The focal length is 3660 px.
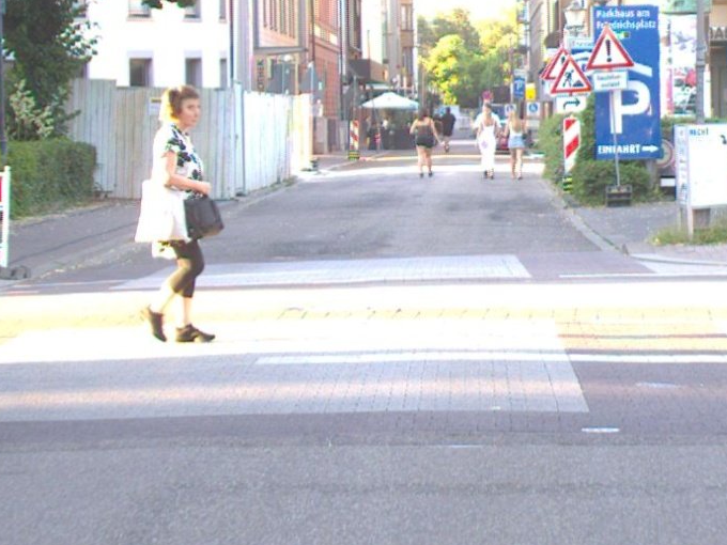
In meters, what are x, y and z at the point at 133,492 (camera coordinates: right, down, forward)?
(-0.97, 0.92, 15.51)

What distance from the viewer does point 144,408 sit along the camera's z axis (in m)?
19.8

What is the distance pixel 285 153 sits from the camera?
2897 inches

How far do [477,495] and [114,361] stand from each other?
793 cm

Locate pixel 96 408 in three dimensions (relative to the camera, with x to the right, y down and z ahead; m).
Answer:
(-1.44, 0.73, 19.93)

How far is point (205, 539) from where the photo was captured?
13557 mm

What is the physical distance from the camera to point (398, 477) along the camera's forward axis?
1610cm

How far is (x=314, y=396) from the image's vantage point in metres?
20.1

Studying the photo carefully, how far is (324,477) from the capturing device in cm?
1609

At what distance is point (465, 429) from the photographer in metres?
18.3

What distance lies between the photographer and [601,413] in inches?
756

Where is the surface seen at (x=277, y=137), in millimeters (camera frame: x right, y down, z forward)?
(-1681, -2630, 71775)

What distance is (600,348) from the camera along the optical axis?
2346 centimetres
